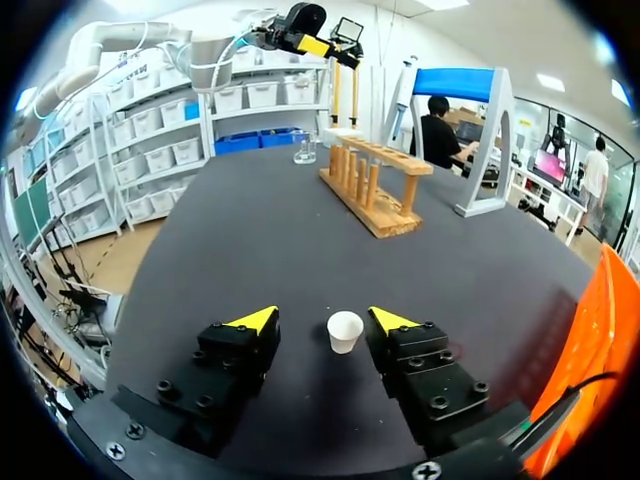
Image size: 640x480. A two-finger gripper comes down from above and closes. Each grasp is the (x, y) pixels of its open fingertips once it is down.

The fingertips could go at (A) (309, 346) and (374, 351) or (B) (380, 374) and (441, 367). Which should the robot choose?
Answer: A

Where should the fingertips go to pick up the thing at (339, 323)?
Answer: [[311, 335], [375, 343]]

